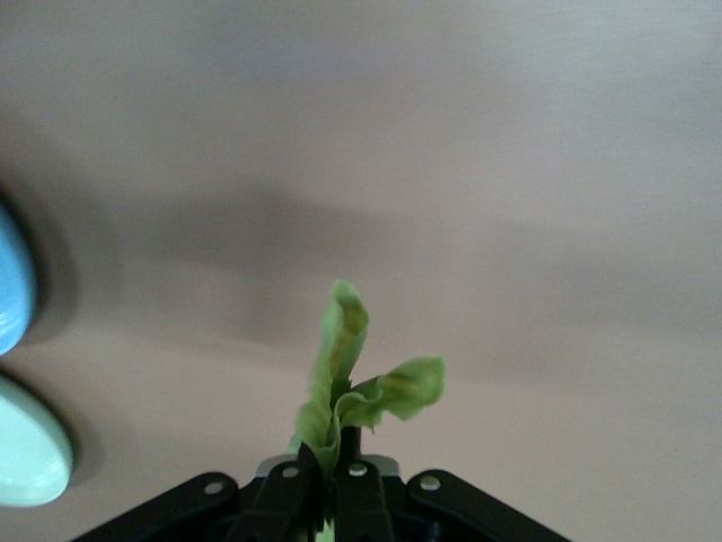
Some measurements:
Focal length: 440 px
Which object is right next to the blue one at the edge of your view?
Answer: The mint-green rounded object
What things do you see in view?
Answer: A leafy green, a black gripper, and blue and mint rounded objects
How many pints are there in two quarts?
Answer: Four pints
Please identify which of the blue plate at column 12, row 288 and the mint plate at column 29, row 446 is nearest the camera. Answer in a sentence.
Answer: The blue plate is closest.
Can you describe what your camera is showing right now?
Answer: My black gripper is holding a leafy green piece that looks like lettuce above a plain pale surface, with part of a blue object and part of a mint-green one at the left edge.
